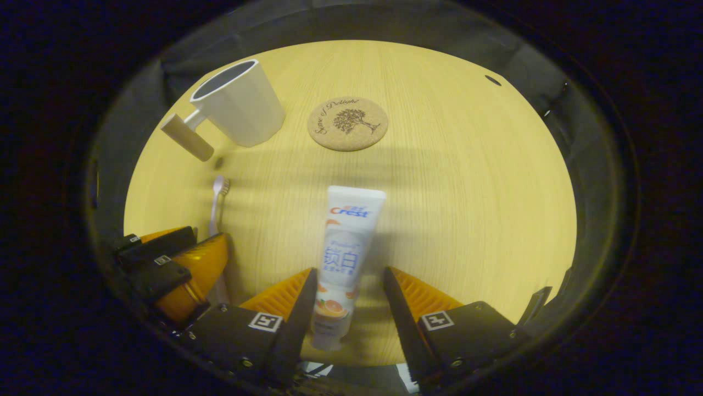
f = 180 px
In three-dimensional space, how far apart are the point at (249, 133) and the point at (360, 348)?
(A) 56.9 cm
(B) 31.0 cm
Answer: B
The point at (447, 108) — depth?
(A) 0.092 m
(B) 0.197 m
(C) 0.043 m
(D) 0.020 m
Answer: B
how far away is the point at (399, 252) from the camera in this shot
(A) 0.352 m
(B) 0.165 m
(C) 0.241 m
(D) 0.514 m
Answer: B
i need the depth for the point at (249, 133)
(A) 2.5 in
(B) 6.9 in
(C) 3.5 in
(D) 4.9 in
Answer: B
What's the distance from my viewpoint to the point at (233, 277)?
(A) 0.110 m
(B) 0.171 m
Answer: B
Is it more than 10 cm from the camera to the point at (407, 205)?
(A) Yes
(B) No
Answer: A
